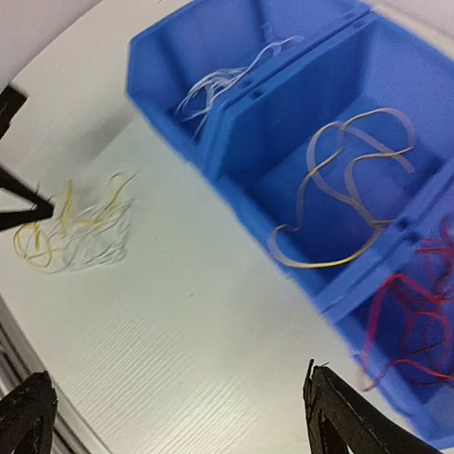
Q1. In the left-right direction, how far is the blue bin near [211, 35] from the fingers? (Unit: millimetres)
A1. Best guess: 40 mm right.

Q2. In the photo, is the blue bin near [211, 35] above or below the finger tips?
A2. In the photo, the blue bin near [211, 35] is above the finger tips.

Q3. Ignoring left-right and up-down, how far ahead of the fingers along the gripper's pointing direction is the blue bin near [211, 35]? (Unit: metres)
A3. 0.339 m forward.

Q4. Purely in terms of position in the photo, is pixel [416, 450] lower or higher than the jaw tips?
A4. In the photo, pixel [416, 450] appears lower than the jaw tips.

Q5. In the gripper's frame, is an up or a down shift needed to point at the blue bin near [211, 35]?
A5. You'd move up.

